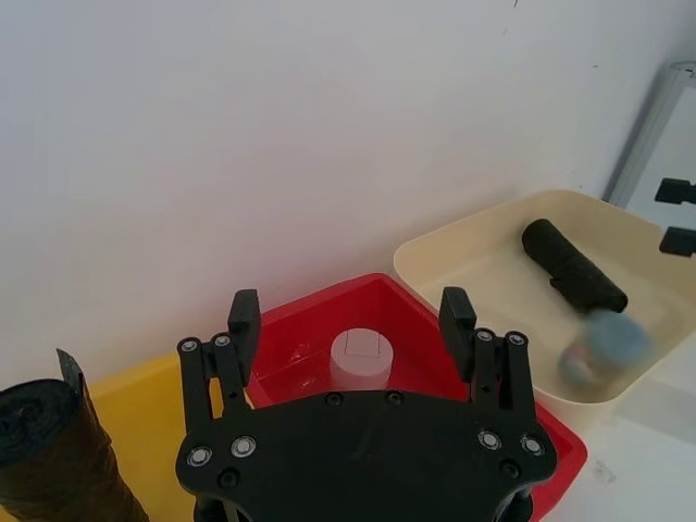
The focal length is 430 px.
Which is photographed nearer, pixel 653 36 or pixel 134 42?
pixel 134 42

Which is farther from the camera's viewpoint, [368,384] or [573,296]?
[573,296]

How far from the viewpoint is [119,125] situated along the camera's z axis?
0.982 ft

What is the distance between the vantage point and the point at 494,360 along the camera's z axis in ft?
0.47

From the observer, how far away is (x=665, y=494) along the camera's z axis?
343mm

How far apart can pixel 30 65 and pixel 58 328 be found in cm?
20.1

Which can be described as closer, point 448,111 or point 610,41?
point 448,111

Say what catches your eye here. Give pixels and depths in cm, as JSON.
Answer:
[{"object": "plain black roll", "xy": [571, 264], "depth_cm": 53.3}]

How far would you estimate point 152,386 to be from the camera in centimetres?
33.7

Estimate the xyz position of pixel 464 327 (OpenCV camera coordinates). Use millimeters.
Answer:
(42, 23, 157)

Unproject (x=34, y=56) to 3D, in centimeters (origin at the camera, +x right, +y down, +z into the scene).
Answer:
(-18.9, -12.6, 25.6)

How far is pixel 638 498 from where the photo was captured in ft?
1.11

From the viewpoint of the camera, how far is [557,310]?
0.52 metres

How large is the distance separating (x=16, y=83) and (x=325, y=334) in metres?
0.31

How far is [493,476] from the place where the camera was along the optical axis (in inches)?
3.76

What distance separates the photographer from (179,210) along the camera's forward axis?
14.05 inches

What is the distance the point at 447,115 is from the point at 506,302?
9.18 inches

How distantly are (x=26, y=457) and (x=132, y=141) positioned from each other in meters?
0.21
